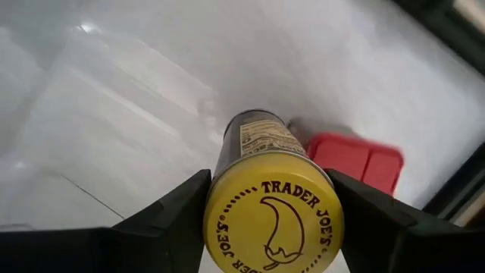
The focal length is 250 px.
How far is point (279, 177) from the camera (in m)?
0.083
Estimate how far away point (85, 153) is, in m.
0.246
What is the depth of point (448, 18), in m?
0.199
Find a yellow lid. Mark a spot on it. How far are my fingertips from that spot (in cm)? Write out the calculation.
Where the fingertips would meet: at (269, 178), depth ~ 10.9 cm
Yellow lid: at (273, 217), depth ~ 8.5 cm
Ahead = object depth - fingertip depth = 8.5 - 10.9 = -2.4 cm
Right of the fingertips ~ -0.1 cm
Down from the fingertips ~ 0.9 cm
Total distance = sqrt(ahead**2 + right**2 + down**2) = sqrt((-2.4)**2 + (-0.1)**2 + 0.9**2) = 2.6 cm
